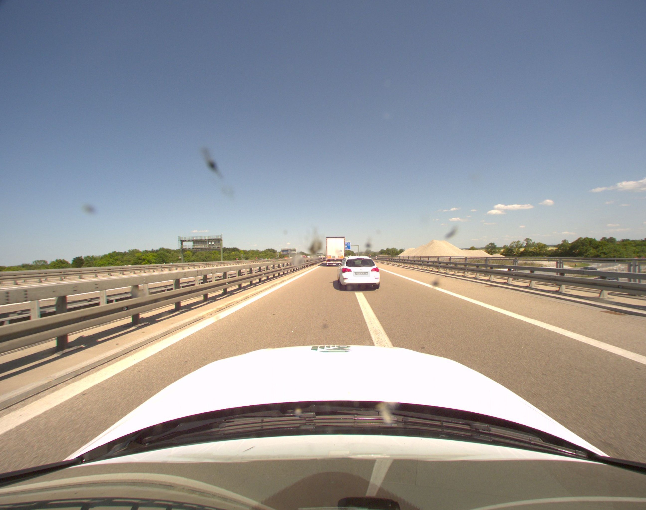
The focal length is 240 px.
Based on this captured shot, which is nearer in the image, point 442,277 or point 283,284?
point 283,284

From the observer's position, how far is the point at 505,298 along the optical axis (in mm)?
8034

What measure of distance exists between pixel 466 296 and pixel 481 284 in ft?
14.2

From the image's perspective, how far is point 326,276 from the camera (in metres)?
17.3

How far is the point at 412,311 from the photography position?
21.0 feet

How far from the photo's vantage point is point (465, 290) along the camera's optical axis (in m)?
9.80

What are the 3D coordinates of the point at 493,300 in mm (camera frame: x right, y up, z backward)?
(5291, -1494, -7720)

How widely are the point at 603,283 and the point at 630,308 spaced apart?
1218 millimetres

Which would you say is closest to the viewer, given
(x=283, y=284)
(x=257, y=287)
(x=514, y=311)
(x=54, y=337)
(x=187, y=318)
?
(x=54, y=337)

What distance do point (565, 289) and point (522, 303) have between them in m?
3.34

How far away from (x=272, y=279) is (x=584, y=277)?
14.1 meters

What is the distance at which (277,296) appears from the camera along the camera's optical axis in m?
9.12

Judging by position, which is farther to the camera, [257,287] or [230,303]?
[257,287]

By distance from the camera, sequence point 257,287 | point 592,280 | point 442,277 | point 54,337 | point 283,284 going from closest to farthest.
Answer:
point 54,337 < point 592,280 < point 257,287 < point 283,284 < point 442,277

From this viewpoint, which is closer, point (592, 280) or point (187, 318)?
point (187, 318)

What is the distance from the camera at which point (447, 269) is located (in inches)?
689

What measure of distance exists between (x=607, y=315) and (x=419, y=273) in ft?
42.6

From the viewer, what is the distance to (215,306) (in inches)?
278

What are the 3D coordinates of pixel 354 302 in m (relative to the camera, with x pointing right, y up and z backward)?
(0.87, -1.54, -7.69)

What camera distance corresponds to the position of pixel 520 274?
1028cm

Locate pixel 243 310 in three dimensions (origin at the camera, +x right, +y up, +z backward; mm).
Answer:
(-2359, -1581, -6755)

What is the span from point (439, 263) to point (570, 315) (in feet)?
43.5

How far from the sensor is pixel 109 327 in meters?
5.07
